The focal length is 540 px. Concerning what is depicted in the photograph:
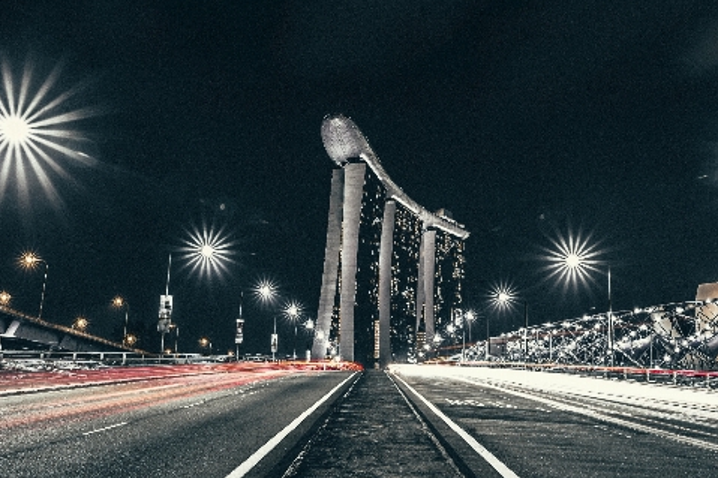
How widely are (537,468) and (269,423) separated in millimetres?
6209

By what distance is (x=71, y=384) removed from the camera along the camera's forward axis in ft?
72.4

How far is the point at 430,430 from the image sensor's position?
1064 centimetres

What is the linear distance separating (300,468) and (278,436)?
2846 mm

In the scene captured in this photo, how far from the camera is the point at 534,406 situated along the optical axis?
17380 millimetres

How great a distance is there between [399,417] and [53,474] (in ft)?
27.3

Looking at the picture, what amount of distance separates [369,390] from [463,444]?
53.3 feet

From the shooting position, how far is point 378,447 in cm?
861

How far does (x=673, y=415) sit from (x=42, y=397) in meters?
19.6

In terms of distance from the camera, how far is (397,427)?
1110 centimetres

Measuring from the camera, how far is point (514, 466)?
716 cm

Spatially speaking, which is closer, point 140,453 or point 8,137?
point 140,453

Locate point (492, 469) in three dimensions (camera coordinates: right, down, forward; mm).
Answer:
(1738, 3010, 6879)

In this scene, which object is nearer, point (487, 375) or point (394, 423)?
point (394, 423)

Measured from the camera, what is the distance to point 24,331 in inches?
2349

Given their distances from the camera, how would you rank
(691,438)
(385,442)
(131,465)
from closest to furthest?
1. (131,465)
2. (385,442)
3. (691,438)

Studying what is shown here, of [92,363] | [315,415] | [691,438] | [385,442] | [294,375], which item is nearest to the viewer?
[385,442]

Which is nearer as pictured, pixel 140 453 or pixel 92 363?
pixel 140 453

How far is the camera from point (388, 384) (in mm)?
32297

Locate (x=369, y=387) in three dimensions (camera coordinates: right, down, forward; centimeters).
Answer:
(56, 772, 2775)

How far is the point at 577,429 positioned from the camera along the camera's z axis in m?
11.6

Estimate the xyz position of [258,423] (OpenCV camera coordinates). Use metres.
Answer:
(-2.13, 3.95, 11.47)

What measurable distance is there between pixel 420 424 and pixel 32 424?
308 inches
